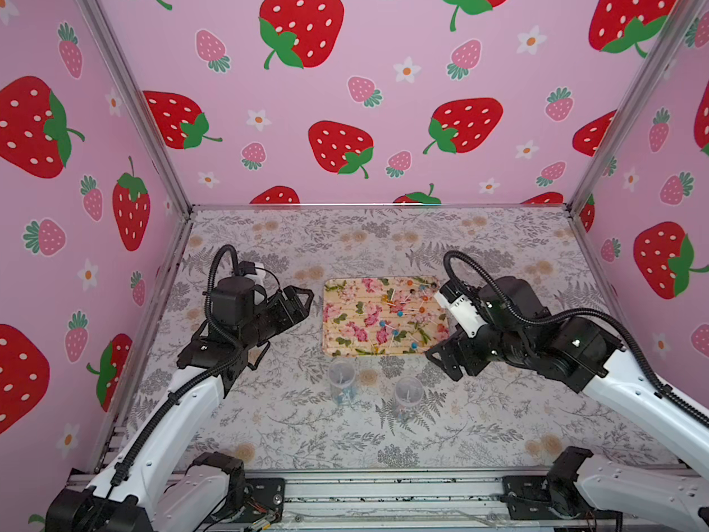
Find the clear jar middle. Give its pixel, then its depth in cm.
(409, 391), 91.4 cm
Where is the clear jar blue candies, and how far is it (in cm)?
(343, 383), 79.4 cm
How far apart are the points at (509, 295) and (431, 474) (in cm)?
45.5
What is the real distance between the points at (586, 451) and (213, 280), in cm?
65.8
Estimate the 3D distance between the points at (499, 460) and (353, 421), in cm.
29.5
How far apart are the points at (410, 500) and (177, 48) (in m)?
1.053
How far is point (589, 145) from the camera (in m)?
1.112
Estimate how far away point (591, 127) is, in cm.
107.7
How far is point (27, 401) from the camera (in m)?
0.684
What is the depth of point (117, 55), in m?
0.890
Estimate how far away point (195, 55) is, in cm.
91.8
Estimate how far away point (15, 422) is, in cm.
65.7
